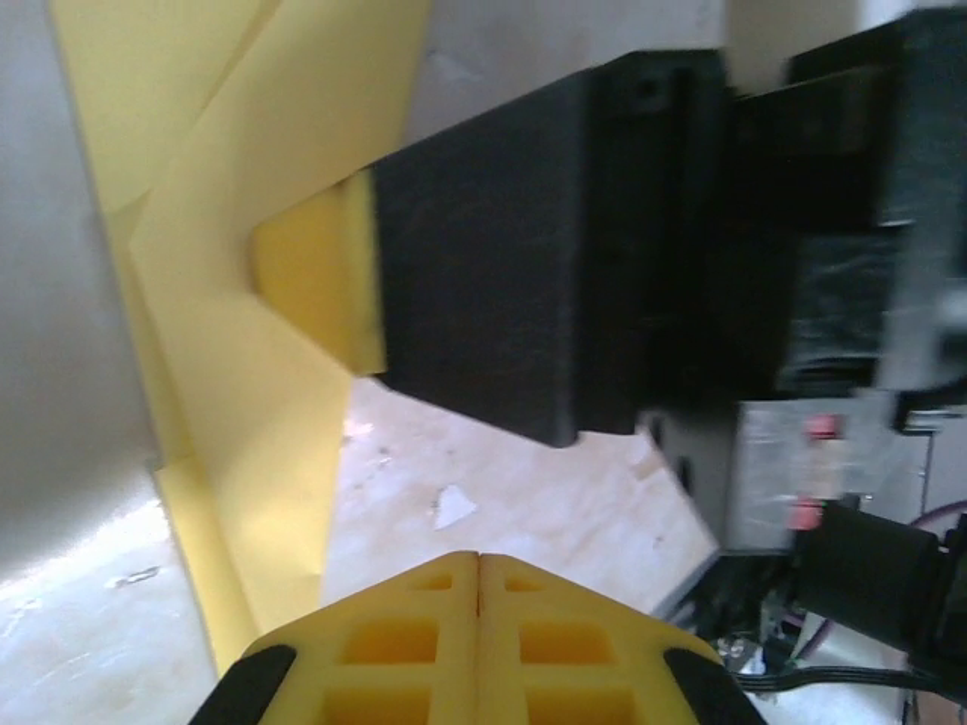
- how far do the fingers have to go forward to get to the yellow paper @ (310, 104)
[cm] Roughly is fine.
- roughly 7 cm
- What planar nudge makes the fingers point straight at the yellow paper @ (310, 104), in cm? Roughly is fine.
- left by 4 cm, up by 7 cm
